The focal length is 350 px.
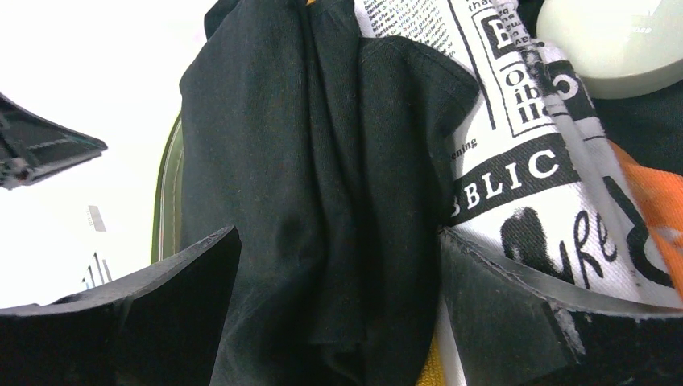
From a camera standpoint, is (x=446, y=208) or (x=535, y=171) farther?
(x=446, y=208)

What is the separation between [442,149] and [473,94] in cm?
2.5

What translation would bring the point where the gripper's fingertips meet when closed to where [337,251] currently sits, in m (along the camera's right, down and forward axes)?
(0.001, 0.006, -0.012)

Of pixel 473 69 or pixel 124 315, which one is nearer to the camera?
pixel 124 315

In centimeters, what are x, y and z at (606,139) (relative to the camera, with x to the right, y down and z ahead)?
(10.6, -2.2, 13.7)

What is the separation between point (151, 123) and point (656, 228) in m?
0.722

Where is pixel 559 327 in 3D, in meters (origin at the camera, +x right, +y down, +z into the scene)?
(0.042, 0.025, 0.065)

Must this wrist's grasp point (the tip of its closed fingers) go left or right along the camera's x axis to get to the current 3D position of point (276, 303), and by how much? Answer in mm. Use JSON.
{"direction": "left", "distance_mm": 23}

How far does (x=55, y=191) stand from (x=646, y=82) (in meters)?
0.780

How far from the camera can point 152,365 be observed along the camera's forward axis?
0.264 feet

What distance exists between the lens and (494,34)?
0.451 feet

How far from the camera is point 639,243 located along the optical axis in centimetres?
11.6

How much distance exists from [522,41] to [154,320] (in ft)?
0.576

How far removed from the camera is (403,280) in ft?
0.440

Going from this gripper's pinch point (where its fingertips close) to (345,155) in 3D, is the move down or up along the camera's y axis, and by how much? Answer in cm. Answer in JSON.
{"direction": "up", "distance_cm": 3.4}

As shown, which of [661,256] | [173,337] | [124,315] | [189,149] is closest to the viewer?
[124,315]

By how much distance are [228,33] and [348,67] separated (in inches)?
3.51

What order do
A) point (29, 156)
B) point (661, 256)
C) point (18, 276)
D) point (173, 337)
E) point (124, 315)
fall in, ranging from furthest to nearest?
point (18, 276), point (29, 156), point (661, 256), point (173, 337), point (124, 315)

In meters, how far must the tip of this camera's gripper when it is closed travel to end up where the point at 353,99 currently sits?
0.061

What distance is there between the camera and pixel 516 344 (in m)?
0.081

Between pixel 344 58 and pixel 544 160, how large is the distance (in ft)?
0.321

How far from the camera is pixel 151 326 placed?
80 millimetres

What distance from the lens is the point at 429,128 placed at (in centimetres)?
14.5

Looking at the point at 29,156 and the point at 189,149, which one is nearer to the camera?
the point at 189,149

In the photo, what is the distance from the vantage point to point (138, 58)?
59.8 centimetres

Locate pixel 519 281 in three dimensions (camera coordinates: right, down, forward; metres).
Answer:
(0.045, 0.022, 0.086)

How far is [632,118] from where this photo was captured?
172 millimetres
